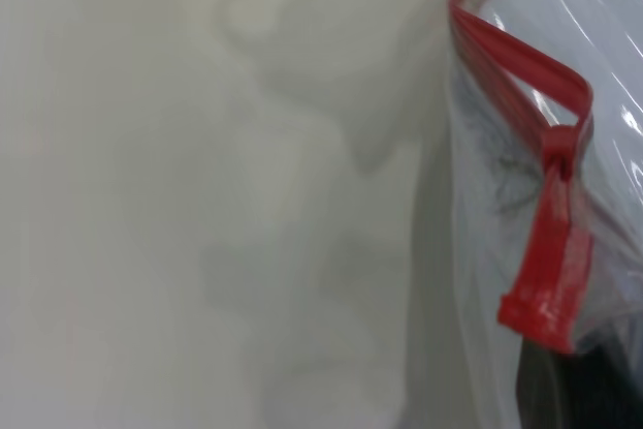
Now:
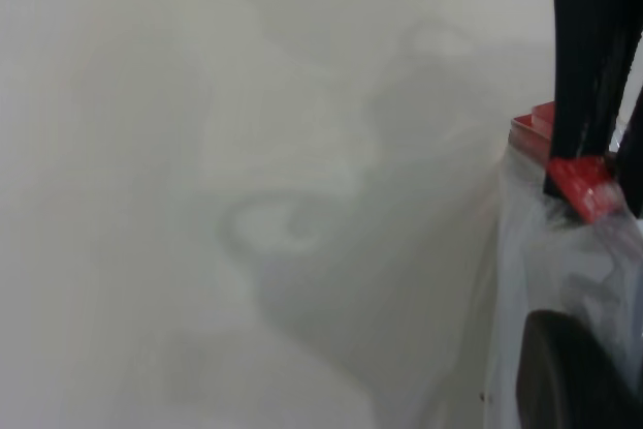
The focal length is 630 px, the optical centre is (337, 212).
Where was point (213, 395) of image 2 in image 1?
[252, 213]
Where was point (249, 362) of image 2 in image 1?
[278, 180]
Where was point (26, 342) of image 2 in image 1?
[77, 201]
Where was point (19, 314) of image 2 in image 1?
[64, 179]
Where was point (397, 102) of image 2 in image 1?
out of view
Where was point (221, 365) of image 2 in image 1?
[253, 187]
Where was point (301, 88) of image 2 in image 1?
out of view
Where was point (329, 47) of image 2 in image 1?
out of view
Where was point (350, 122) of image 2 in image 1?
out of view
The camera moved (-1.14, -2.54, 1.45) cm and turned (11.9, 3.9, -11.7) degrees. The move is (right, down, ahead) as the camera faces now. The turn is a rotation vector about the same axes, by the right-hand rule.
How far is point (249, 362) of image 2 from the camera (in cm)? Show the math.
In image 1: (278, 180)
Lens distortion: small
Without the rotation = (278, 180) rotated by (-11.9, -3.9, 11.7) degrees = (228, 295)
Parallax in y = 295 - 362 = -67 px
Pixels from centre = 295 - 212 = 83 px
Depth = (focal length * move down - pixels from centre * move ahead) / parallax = (630 * (-2.54) - 83 * 1.45) / (-67) = (-1600.2 - 120.35) / (-67) = -1720.55 / (-67) = 25.7 cm
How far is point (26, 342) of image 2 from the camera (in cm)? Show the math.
In image 1: (77, 201)
Lens distortion: small
Without the rotation = (77, 201) rotated by (-11.9, -3.9, 11.7) degrees = (17, 274)
Parallax in y = 274 - 342 = -68 px
Pixels from centre = 274 - 212 = 62 px
Depth = (focal length * move down - pixels from centre * move ahead) / parallax = (630 * (-2.54) - 62 * 1.45) / (-68) = (-1600.2 - 89.9) / (-68) = -1690.1 / (-68) = 24.9 cm
